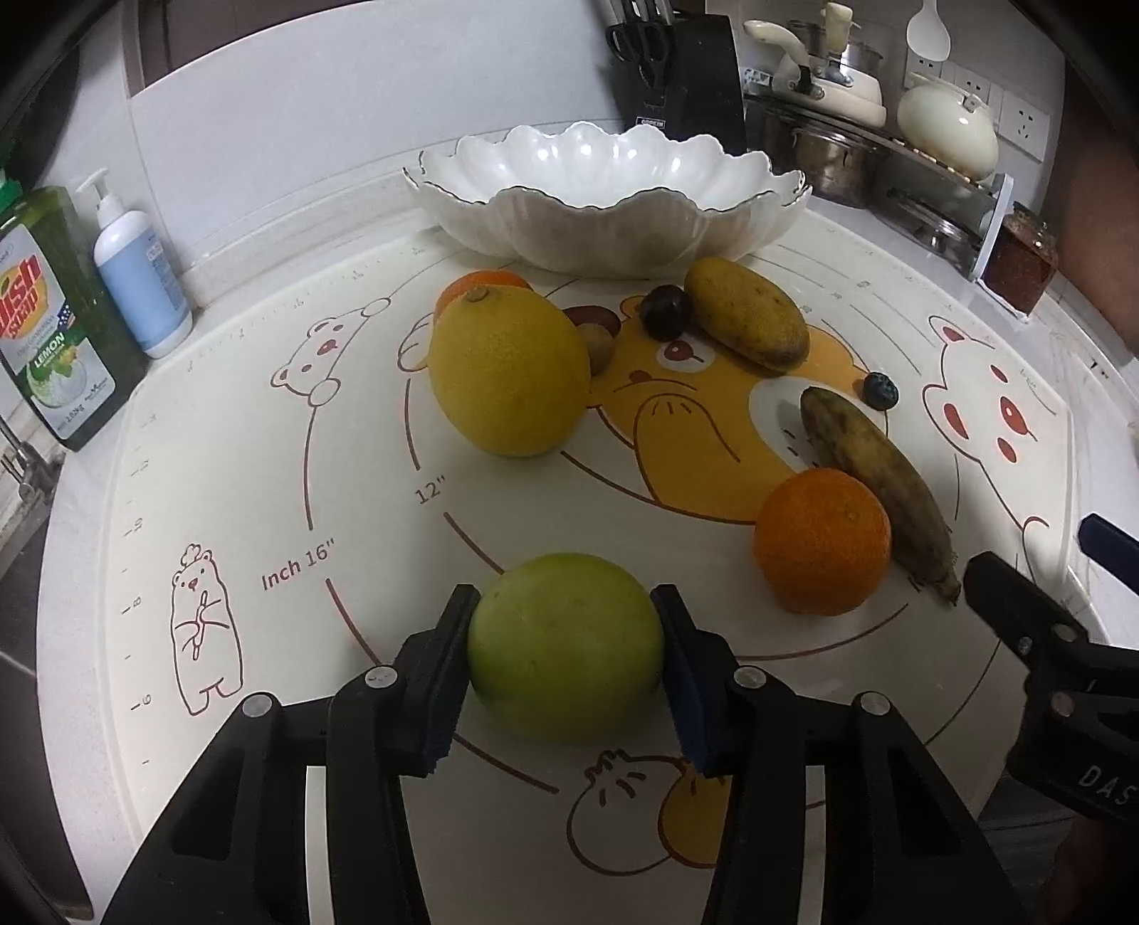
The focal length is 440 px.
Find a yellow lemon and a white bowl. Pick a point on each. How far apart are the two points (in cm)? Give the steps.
Yellow lemon: pixel (507, 361), depth ~ 12.1 cm
White bowl: pixel (634, 203), depth ~ 16.3 cm
Difference across the image ~ 10.0 cm
Depth difference = 16.3 - 12.1 = 4.2 cm
Total distance = sqrt(difference across the image**2 + depth difference**2) = sqrt(10.0**2 + 4.2**2) = 10.8 cm
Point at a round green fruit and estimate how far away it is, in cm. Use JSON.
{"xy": [567, 637], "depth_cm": 8.3}
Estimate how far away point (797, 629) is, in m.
0.122
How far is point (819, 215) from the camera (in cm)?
36.6
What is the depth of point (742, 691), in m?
0.068
